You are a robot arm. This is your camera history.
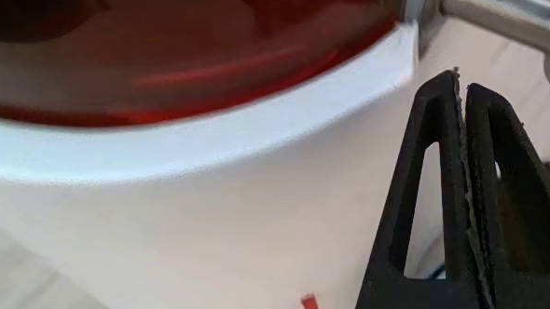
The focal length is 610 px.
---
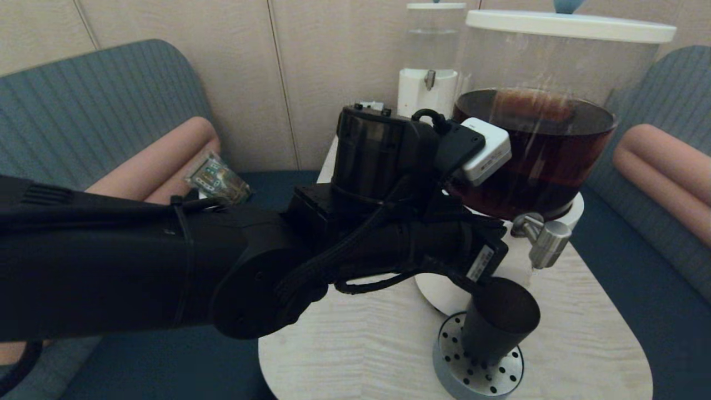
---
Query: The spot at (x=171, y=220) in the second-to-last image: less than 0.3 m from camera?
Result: Yes.
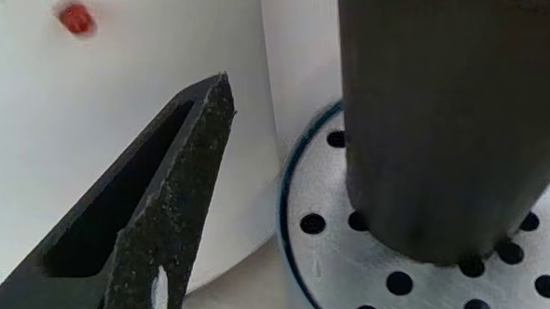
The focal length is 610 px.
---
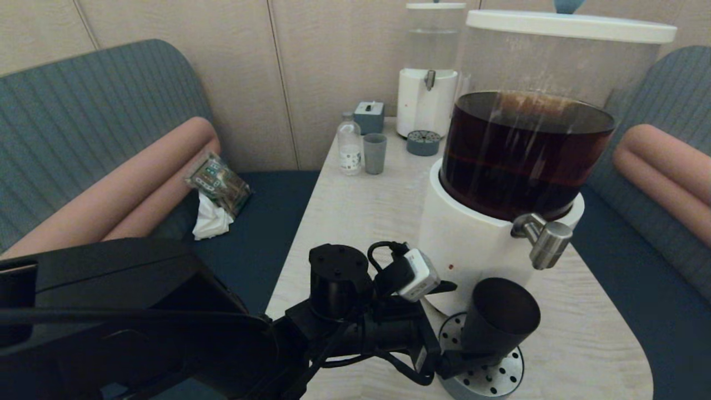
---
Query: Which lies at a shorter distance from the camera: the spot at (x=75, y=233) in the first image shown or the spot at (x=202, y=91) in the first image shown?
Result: The spot at (x=202, y=91) in the first image shown.
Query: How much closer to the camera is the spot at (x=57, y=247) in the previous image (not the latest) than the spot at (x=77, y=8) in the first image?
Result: 0.028 m.
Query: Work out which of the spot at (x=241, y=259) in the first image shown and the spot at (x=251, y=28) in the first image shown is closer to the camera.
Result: The spot at (x=251, y=28) in the first image shown.
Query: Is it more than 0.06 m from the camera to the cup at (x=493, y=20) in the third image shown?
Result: Yes.
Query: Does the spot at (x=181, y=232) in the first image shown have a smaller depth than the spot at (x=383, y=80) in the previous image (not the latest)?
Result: No.
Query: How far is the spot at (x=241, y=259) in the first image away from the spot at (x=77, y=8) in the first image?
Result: 0.088 m.
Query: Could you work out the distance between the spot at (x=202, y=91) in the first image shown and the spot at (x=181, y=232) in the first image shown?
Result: 0.041 m.
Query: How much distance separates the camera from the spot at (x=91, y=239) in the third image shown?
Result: 0.099 m.
